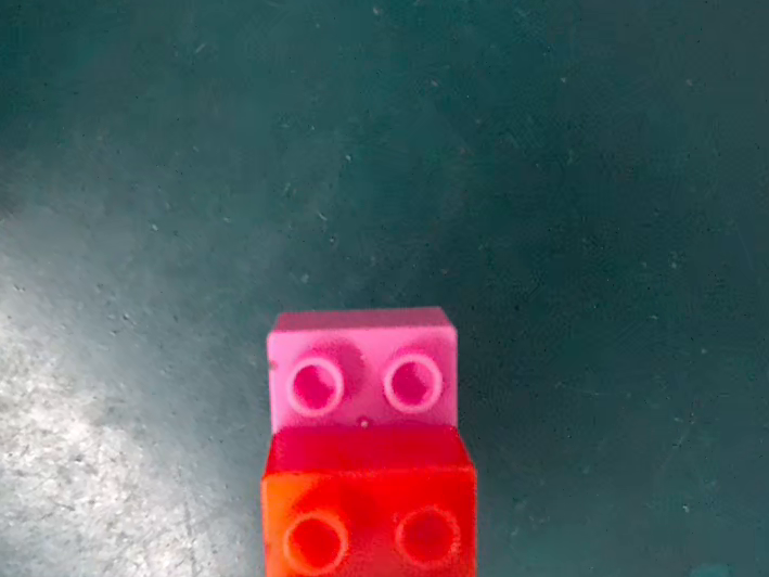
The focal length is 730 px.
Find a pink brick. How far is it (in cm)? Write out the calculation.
Pixel: (356, 366)
Opposite edges: (270, 372), (456, 366)
Size in pixels = √((456 - 270)² + (372 - 366)²) = 186 px
Physical size ≈ 3.1 cm
Depth = focal length × physical size / size in pixels = 730 × 3.1 / 186 = 12.2 cm
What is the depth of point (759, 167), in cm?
21.7
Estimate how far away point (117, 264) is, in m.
0.217
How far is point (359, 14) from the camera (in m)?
0.204
